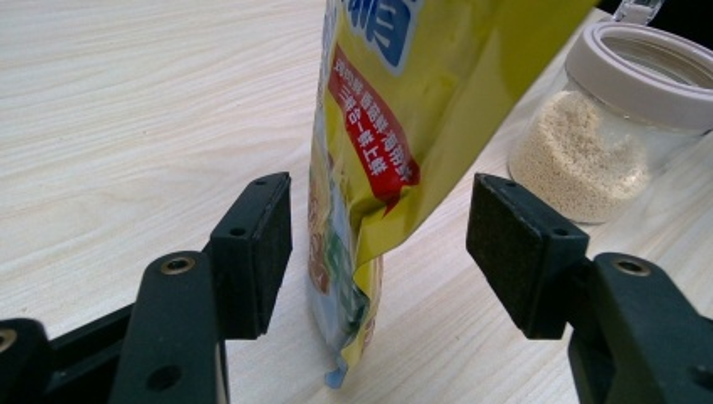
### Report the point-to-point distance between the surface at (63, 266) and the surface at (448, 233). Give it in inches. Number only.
7.7

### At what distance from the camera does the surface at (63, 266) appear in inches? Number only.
6.7

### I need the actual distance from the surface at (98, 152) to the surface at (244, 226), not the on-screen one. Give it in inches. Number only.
7.7

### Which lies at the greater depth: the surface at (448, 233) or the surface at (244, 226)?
surface at (448, 233)

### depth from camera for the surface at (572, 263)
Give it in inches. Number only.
3.0

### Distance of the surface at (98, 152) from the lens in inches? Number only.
8.6

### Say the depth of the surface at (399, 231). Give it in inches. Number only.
2.5

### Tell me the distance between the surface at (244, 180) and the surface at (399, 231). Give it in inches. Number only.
6.8

